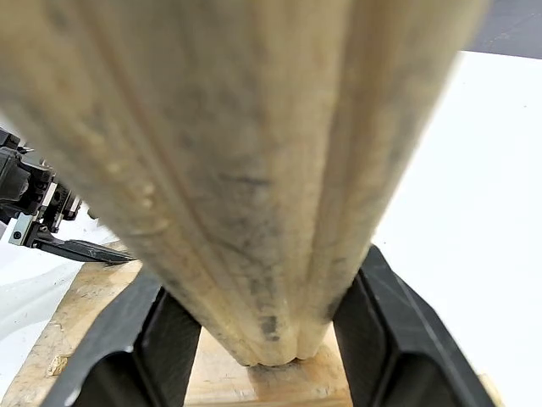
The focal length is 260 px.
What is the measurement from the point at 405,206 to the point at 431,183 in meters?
0.030

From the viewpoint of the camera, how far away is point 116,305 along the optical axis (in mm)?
60

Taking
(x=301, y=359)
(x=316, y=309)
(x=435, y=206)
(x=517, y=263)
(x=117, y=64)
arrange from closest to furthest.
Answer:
(x=117, y=64) → (x=316, y=309) → (x=301, y=359) → (x=517, y=263) → (x=435, y=206)

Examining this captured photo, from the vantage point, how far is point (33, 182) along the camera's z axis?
203mm

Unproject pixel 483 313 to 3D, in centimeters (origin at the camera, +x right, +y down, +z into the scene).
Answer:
(11.4, 5.0, 13.6)

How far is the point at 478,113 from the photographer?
237 mm

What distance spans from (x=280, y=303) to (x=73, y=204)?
0.833ft

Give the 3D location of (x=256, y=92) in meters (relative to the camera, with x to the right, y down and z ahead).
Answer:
(-0.001, -0.015, 0.031)

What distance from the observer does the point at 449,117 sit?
24.7 centimetres

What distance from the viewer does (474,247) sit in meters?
0.160

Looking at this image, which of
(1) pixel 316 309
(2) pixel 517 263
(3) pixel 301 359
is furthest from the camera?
(2) pixel 517 263

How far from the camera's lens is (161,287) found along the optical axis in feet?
0.203

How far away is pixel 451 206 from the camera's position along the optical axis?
0.604ft

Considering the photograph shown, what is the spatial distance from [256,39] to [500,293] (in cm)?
17.9

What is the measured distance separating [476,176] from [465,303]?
4.15 inches

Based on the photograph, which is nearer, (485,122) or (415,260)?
(415,260)

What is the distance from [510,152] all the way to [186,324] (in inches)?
10.12

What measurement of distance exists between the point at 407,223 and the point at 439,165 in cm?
6.6

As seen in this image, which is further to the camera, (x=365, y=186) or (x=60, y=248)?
(x=60, y=248)

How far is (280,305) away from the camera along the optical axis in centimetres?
6.3

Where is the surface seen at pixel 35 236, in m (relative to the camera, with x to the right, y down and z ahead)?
(-0.194, 0.014, 0.214)

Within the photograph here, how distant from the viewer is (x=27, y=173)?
0.640 feet

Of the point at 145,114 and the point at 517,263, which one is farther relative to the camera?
the point at 517,263
